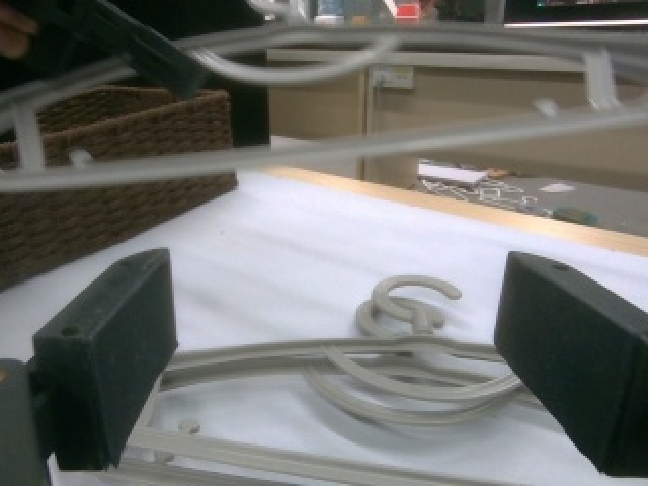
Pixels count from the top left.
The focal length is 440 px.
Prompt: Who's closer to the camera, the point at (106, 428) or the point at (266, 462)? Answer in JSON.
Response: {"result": "point at (106, 428)"}

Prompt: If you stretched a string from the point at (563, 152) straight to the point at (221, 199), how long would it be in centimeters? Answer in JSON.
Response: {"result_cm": 148.8}

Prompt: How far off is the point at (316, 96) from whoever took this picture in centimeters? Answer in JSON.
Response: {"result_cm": 201.2}

